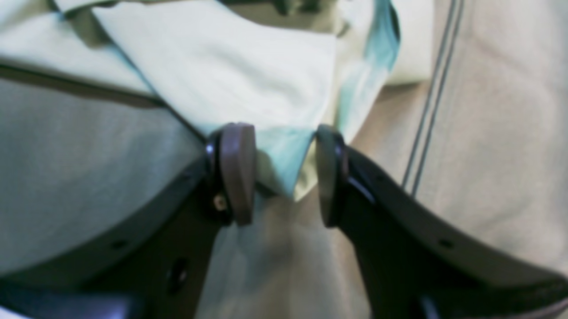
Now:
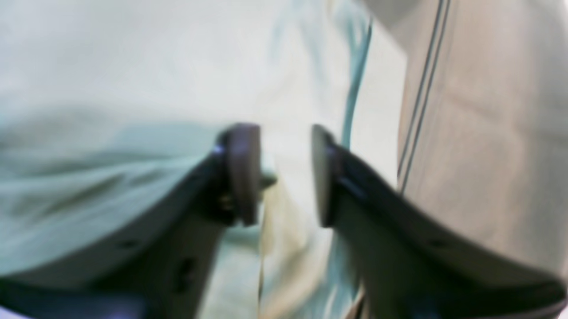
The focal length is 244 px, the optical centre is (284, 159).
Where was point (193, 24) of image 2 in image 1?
out of view
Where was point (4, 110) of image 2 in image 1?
out of view
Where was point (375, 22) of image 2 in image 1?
out of view
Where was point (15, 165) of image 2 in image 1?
out of view
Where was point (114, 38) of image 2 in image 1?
out of view
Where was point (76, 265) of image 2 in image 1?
on the gripper
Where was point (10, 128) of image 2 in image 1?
out of view
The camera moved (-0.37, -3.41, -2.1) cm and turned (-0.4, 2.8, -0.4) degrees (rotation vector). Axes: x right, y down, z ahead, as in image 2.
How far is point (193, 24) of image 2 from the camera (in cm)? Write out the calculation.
In image 1: out of view, so can't triangulate
Estimated depth ≈ 16.8 cm
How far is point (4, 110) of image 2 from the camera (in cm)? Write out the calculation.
In image 1: out of view, so can't triangulate
Estimated depth ≈ 13.8 cm
